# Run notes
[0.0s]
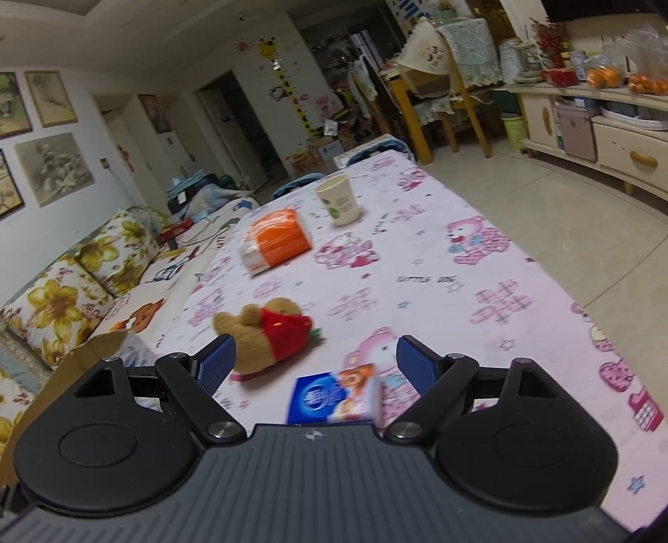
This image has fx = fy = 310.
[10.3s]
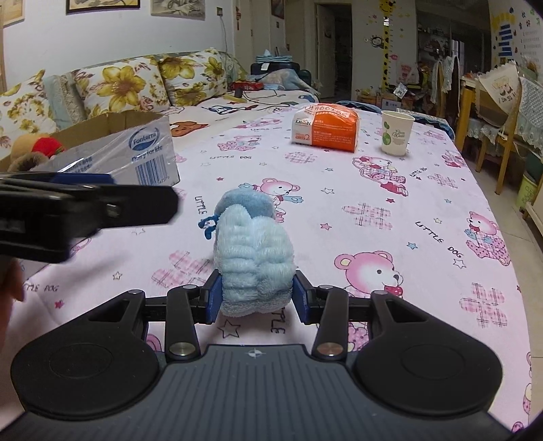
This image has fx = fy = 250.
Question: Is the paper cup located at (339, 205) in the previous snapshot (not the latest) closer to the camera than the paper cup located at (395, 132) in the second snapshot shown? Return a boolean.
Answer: false

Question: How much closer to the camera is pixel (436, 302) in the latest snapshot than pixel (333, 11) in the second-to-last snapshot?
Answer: 301 centimetres

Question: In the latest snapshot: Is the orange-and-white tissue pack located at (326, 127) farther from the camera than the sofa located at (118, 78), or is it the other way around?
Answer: the sofa

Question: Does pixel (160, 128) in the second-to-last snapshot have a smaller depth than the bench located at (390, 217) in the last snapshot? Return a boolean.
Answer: false

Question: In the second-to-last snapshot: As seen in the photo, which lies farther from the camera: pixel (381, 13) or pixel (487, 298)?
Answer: pixel (381, 13)

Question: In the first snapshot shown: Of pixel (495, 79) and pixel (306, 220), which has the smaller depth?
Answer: pixel (306, 220)

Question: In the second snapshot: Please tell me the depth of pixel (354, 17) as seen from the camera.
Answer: 256 centimetres

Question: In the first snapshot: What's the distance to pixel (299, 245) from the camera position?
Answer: 47 centimetres

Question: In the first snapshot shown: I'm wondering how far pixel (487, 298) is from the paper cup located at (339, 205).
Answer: 30 centimetres

